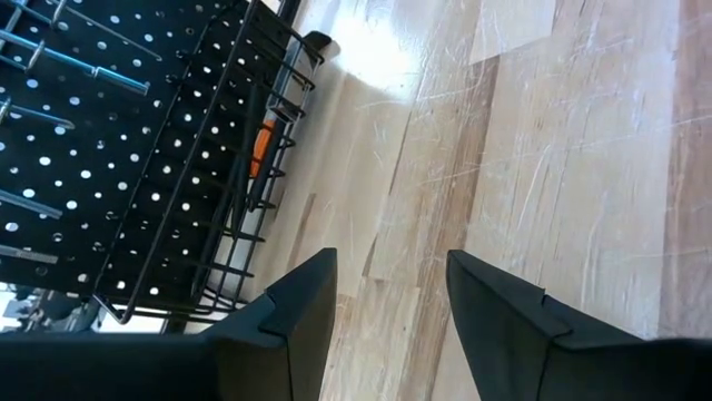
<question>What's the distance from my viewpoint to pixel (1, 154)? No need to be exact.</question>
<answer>25 centimetres</answer>
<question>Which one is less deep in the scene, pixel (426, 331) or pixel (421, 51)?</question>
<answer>Pixel (426, 331)</answer>
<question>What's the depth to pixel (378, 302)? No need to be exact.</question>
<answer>19 centimetres</answer>
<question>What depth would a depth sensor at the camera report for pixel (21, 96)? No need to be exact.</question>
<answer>26 centimetres</answer>
